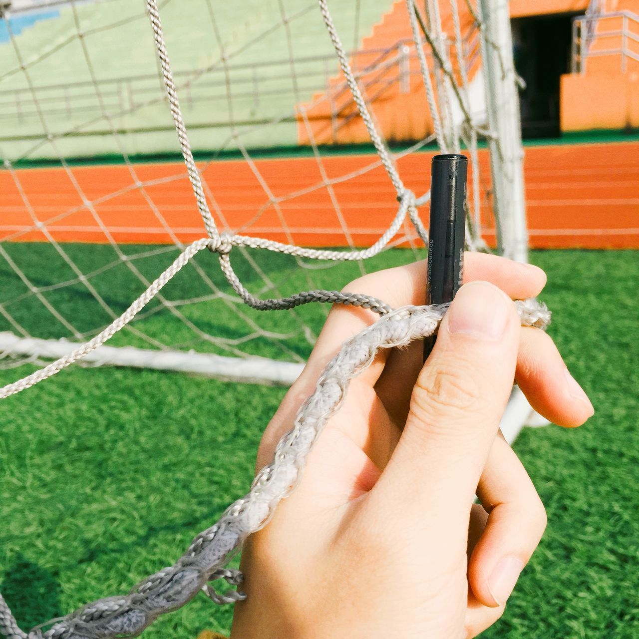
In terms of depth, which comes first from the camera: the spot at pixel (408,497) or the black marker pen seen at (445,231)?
the spot at pixel (408,497)

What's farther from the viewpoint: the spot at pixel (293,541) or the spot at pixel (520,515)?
the spot at pixel (520,515)

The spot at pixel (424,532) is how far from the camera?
~22.0 centimeters

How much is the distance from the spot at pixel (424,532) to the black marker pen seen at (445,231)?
~8.2 centimeters

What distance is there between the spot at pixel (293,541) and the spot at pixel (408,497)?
~3.1 centimeters

